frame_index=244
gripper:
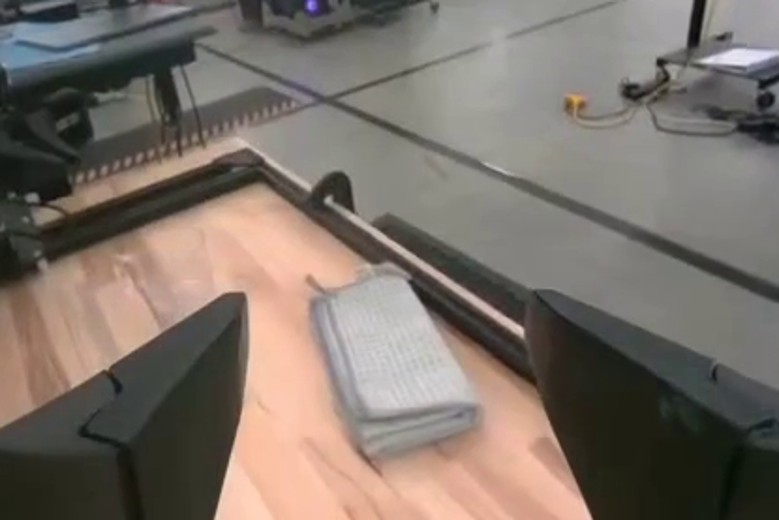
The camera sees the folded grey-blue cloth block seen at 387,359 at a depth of 51.8 cm.
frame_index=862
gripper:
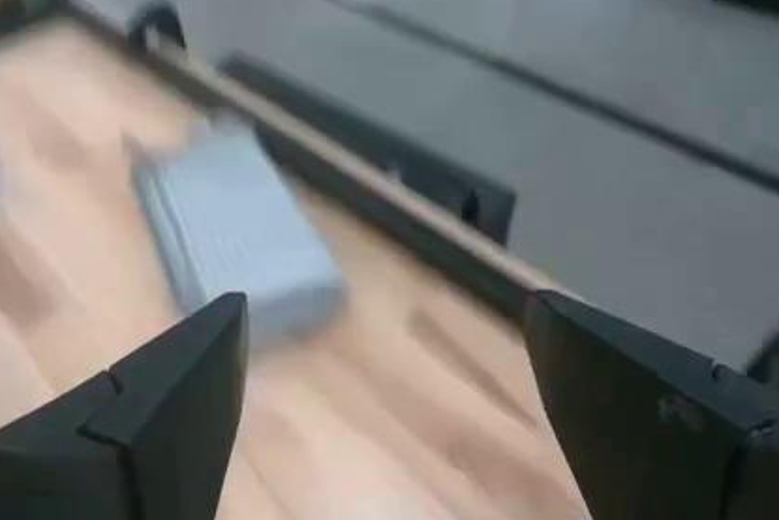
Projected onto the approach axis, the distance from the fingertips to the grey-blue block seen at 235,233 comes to 29.4 cm.
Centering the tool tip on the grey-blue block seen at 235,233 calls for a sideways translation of 7.6 cm left.
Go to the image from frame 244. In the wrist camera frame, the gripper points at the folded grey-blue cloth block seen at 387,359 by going down.
